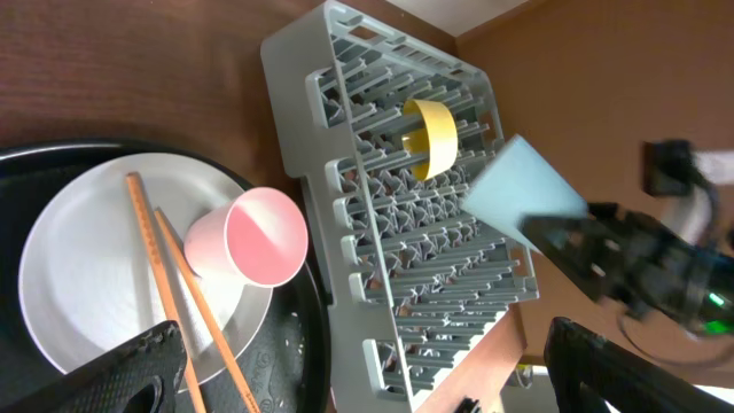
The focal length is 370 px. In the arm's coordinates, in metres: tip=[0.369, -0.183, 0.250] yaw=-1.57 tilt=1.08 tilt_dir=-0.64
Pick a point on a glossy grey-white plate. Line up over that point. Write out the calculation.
Glossy grey-white plate: pixel (90, 302)
Spot straight below the gripper: (87, 332)
Offset right in the image ≈ -0.002 m
Offset up in the image ≈ 0.020 m
Image right, in the arm's axes = (cos(yaw), sin(yaw)) = (cos(-1.57), sin(-1.57)) = (0.001, -1.000)
Image up, in the arm's axes = (-sin(yaw), cos(yaw)) = (1.000, 0.001)
Move = offset right × image right + offset up × image up = -0.002 × (0.001, -1.000) + 0.020 × (1.000, 0.001) = (0.020, 0.002) m
Target = tip + move = (0.369, -0.183) + (0.020, 0.002) = (0.389, -0.181) m
Length of the move = √(0.020² + 0.002²) = 0.02010 m
Lined up already (within 0.02 m)? 0.02010 ≥ 0.02, so no
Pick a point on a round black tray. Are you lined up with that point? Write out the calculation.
Round black tray: pixel (283, 361)
Spot straight below the gripper: (87, 332)
Offset right in the image ≈ 0.174 m
Offset up in the image ≈ -0.025 m
Image right, in the arm's axes = (cos(yaw), sin(yaw)) = (cos(-1.57), sin(-1.57)) = (0.001, -1.000)
Image up, in the arm's axes = (-sin(yaw), cos(yaw)) = (1.000, 0.001)
Move = offset right × image right + offset up × image up = 0.174 × (0.001, -1.000) + (-0.025) × (1.000, 0.001) = (-0.025, -0.174) m
Target = tip + move = (0.369, -0.183) + (-0.025, -0.174) = (0.344, -0.357) m
Length of the move = √((-0.025)² + (-0.174)²) = 0.176 m
Lined up (within 0.02 m)? 0.176 ≥ 0.02, so no
